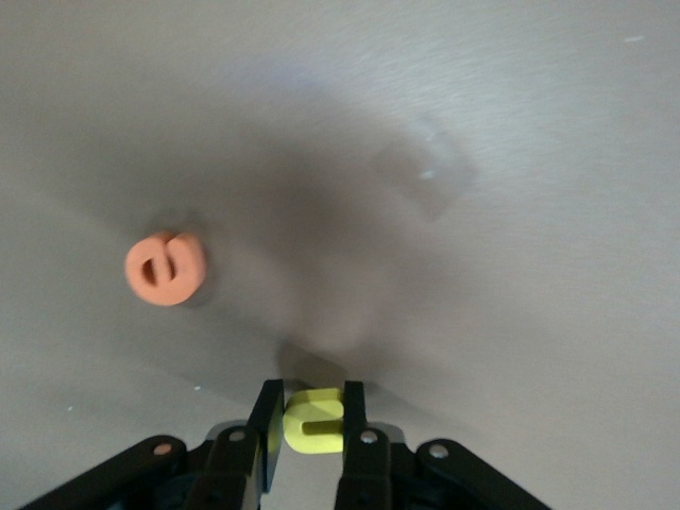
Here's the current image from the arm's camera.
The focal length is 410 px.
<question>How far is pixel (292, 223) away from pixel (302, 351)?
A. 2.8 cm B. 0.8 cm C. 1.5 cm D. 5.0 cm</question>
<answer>D</answer>
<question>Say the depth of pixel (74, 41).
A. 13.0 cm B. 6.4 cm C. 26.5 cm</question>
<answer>A</answer>
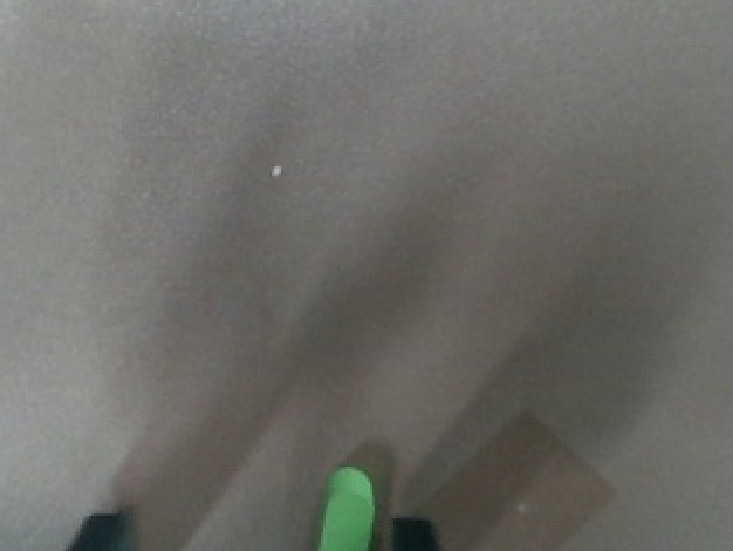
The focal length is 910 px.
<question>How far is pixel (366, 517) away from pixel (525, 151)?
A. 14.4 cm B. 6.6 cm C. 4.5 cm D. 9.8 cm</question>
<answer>B</answer>
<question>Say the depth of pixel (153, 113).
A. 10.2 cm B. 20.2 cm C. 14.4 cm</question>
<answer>C</answer>
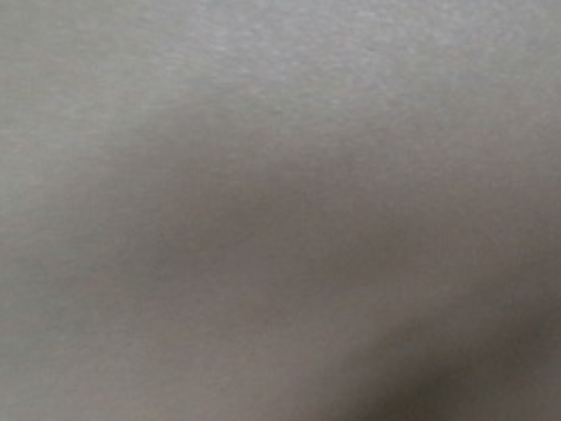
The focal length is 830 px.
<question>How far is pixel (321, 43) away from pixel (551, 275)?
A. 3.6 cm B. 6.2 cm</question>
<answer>B</answer>
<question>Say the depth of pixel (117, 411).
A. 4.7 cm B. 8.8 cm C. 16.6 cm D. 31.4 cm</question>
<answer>C</answer>
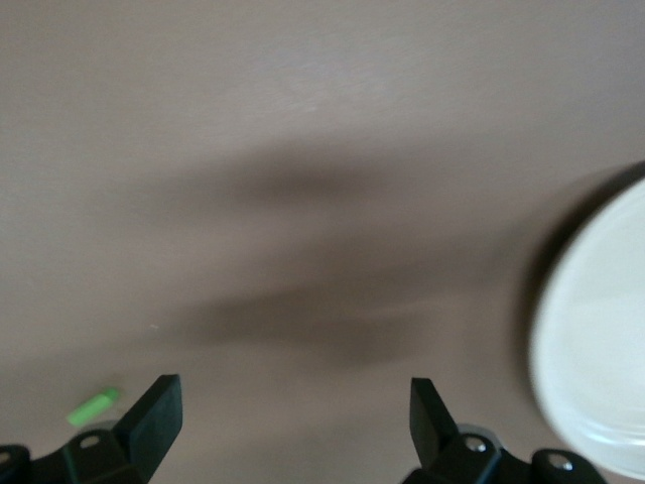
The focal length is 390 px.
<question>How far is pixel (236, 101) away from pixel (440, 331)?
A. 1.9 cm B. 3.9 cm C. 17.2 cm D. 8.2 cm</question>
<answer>C</answer>
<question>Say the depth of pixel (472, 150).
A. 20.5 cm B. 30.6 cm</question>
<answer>A</answer>
